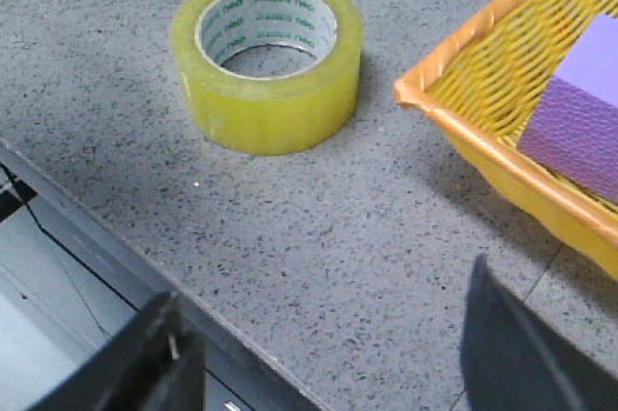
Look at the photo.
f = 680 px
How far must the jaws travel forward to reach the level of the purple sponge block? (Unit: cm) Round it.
Approximately 21 centimetres.

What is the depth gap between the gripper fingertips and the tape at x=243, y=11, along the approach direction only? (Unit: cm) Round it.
Approximately 33 centimetres.

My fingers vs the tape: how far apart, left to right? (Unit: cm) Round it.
Left by 5 centimetres.

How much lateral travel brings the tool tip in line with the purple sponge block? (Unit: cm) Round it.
Right by 14 centimetres.

